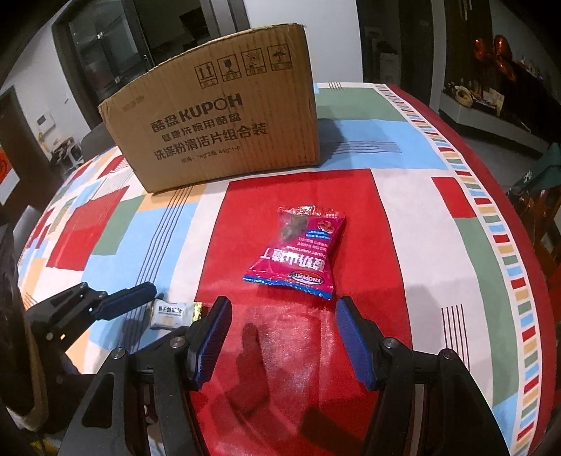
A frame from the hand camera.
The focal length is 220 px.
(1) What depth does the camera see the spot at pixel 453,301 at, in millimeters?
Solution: 117 millimeters.
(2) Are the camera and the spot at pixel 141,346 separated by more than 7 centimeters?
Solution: Yes.
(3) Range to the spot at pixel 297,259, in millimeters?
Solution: 137 millimeters.
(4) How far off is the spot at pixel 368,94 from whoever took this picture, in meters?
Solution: 0.361 meters.
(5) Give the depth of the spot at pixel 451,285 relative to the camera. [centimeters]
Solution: 12.4 centimeters.
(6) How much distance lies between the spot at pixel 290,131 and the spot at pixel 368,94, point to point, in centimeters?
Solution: 32.6 centimeters.
